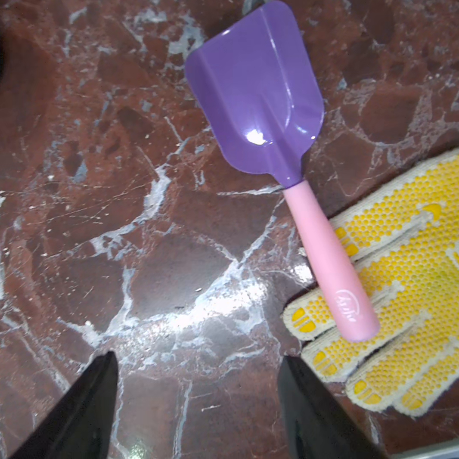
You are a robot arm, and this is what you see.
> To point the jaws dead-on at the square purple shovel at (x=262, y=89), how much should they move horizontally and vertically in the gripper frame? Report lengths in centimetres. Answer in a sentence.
It's 4.1 cm right and 6.5 cm up in the gripper's frame.
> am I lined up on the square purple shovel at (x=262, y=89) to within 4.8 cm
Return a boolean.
false
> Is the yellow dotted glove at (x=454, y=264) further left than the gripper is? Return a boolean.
false
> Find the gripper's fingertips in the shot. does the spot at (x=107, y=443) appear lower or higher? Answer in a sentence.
The spot at (x=107, y=443) is lower in the shot.
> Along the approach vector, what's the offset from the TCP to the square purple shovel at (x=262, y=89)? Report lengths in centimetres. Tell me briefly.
Roughly 13.3 cm.
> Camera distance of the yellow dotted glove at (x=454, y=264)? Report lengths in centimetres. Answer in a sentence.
I'd say 19.1 cm.
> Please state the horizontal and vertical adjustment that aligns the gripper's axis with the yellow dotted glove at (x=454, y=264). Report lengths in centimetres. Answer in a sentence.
The alignment correction needed for the yellow dotted glove at (x=454, y=264) in the tool frame is 16.8 cm right and 3.2 cm down.
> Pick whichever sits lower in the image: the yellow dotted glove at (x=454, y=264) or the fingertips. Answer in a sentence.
The fingertips are lower in the image.
